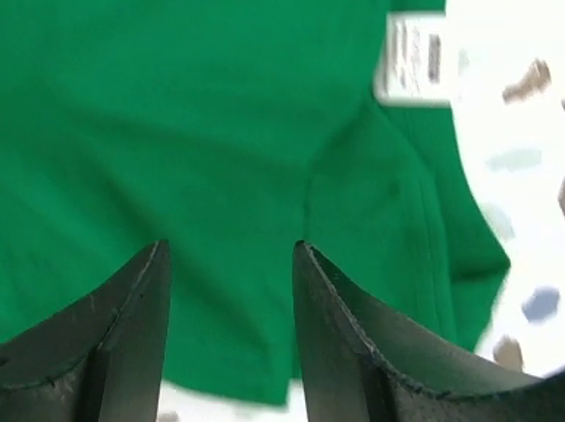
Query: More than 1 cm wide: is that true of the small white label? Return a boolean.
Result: true
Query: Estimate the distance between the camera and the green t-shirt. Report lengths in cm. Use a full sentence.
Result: Seen from the camera, the green t-shirt lies at a depth of 22 cm.
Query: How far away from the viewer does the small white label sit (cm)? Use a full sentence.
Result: The small white label lies at roughly 22 cm from the camera.
